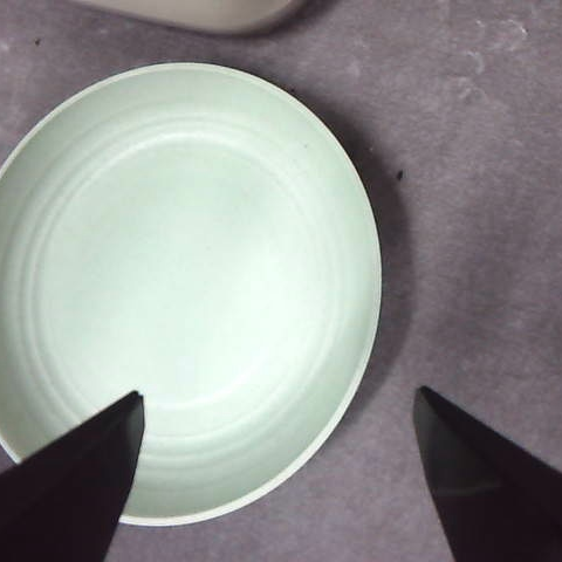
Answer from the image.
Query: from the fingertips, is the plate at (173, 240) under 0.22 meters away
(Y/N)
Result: Y
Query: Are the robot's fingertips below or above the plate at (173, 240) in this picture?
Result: below
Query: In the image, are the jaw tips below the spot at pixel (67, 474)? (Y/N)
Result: N
